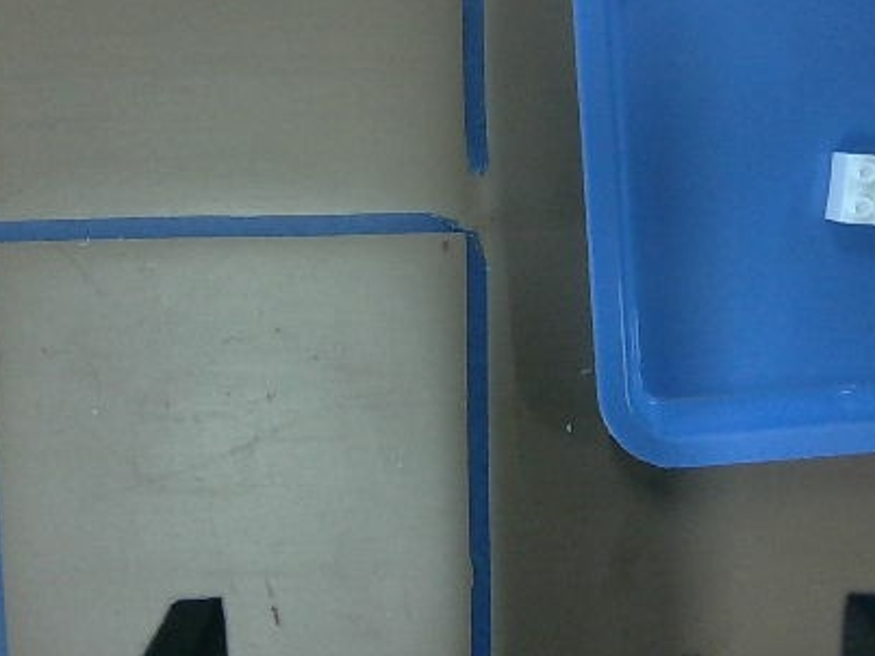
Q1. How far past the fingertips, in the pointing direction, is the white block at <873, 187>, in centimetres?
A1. 31.2

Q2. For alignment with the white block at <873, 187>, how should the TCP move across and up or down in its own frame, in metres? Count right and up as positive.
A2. +0.175, +0.049

